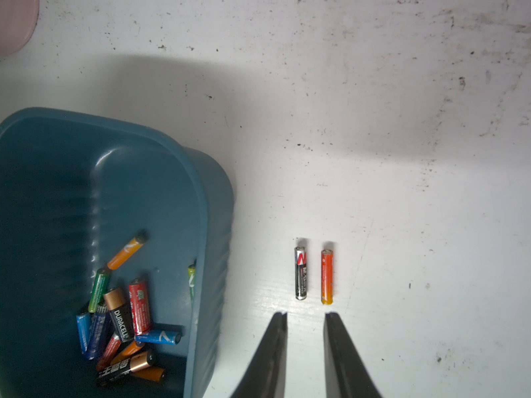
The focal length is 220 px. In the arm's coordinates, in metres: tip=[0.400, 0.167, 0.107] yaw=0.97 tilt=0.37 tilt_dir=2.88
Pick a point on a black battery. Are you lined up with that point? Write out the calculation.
Black battery: at (301, 272)
Going straight down, the gripper lands at: (314, 248)
Error right in the picture ≈ -0.010 m
Error up in the picture ≈ -0.018 m
Picture right, in the arm's axes = (cos(yaw), sin(yaw)) = (cos(0.97), sin(0.97)) = (0.565, 0.825)
Picture up, in the arm's axes = (-sin(yaw), cos(yaw)) = (-0.825, 0.565)
Move = error right × picture right + error up × picture up = -0.010 × (0.565, 0.825) + (-0.018) × (-0.825, 0.565) = (0.009, -0.018) m
Target = tip + move = (0.400, 0.167) + (0.009, -0.018) = (0.409, 0.149) m
Length of the move = √(0.009² + (-0.018)²) = 0.02012 m
Lined up (within 0.02 m)? 0.02012 ≥ 0.02, so no
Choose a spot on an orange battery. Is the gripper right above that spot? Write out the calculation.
Orange battery: at (326, 278)
Going straight down, the gripper lands at: (314, 248)
Error right in the picture ≈ 0.011 m
Error up in the picture ≈ -0.021 m
Picture right, in the arm's axes = (cos(yaw), sin(yaw)) = (cos(0.97), sin(0.97)) = (0.565, 0.825)
Picture up, in the arm's axes = (-sin(yaw), cos(yaw)) = (-0.825, 0.565)
Move = error right × picture right + error up × picture up = 0.011 × (0.565, 0.825) + (-0.021) × (-0.825, 0.565) = (0.024, -0.003) m
Target = tip + move = (0.400, 0.167) + (0.024, -0.003) = (0.424, 0.164) m
Length of the move = √(0.024² + (-0.003)²) = 0.024 m
Lined up (within 0.02 m)? 0.024 ≥ 0.02, so no
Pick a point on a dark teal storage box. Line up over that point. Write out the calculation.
Dark teal storage box: at (48, 173)
Going straight down, the gripper lands at: (314, 248)
Error right in the picture ≈ -0.214 m
Error up in the picture ≈ 0.058 m
Picture right, in the arm's axes = (cos(yaw), sin(yaw)) = (cos(0.97), sin(0.97)) = (0.565, 0.825)
Picture up, in the arm's axes = (-sin(yaw), cos(yaw)) = (-0.825, 0.565)
Move = error right × picture right + error up × picture up = -0.214 × (0.565, 0.825) + 0.058 × (-0.825, 0.565) = (-0.169, -0.144) m
Target = tip + move = (0.400, 0.167) + (-0.169, -0.144) = (0.231, 0.023) m
Length of the move = √((-0.169)² + (-0.144)²) = 0.222 m
Lined up to begin with (within 0.02 m)? 0.222 ≥ 0.02, so no
